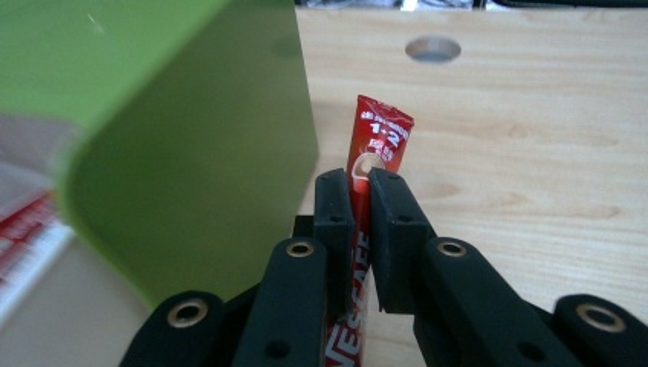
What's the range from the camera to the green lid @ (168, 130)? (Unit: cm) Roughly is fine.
Somewhere near 9 cm.

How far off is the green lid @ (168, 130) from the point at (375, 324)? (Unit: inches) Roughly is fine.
5 in or so.

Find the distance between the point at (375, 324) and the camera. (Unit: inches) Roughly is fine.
Approximately 6 in.

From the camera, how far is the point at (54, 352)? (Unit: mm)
It's roughly 73 mm from the lens.

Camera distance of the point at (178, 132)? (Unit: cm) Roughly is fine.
It's roughly 9 cm from the lens.

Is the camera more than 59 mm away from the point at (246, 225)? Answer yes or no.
Yes.

